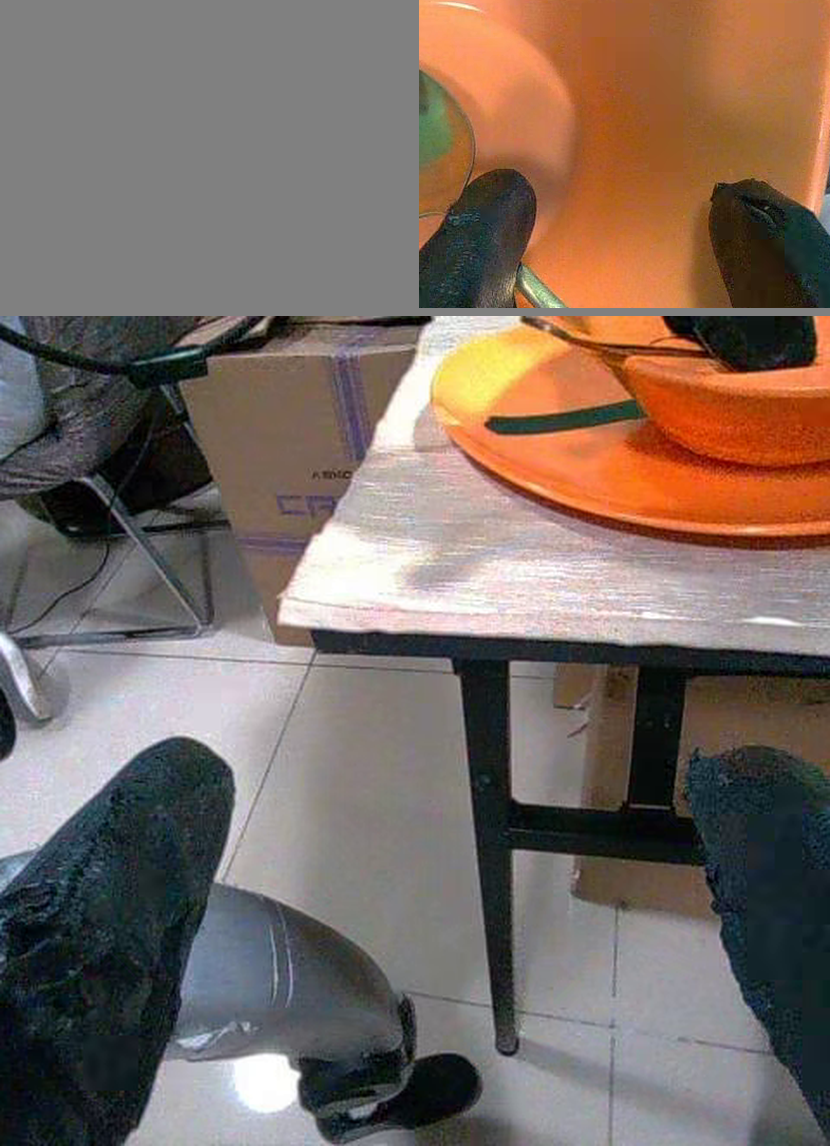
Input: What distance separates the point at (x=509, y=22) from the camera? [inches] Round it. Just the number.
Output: 6
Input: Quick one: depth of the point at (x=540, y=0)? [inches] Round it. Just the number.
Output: 6
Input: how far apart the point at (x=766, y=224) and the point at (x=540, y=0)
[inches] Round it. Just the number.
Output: 4
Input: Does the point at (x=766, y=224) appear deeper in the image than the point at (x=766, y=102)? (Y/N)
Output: N
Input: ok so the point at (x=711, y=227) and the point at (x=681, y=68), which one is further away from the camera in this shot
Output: point at (x=681, y=68)
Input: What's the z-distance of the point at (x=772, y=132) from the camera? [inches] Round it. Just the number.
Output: 4
